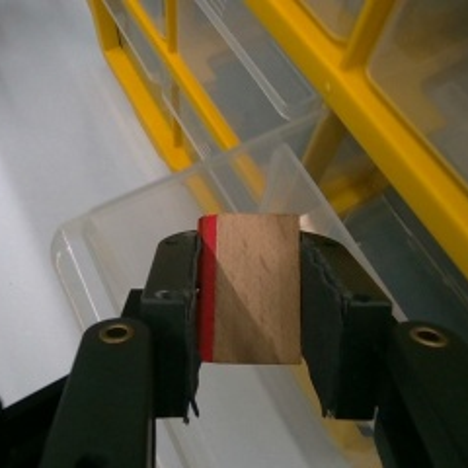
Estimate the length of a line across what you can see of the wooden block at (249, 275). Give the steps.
Physical span ≈ 2.8 cm
Edge pixels: (249, 215), (249, 361)
Span in pixels = 361 − 215 = 146 px
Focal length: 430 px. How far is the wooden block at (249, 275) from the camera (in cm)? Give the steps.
Distance = focal length × physical span / span in pixels = 430 × 2.8 / 146 = 8.2 cm
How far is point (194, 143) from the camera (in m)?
0.26
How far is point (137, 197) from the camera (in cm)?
12.6
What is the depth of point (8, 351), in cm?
29.9
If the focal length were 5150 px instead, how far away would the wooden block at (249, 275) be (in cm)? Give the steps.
Distance = focal length × physical span / span in pixels = 5150 × 2.8 / 146 = 98.8 cm
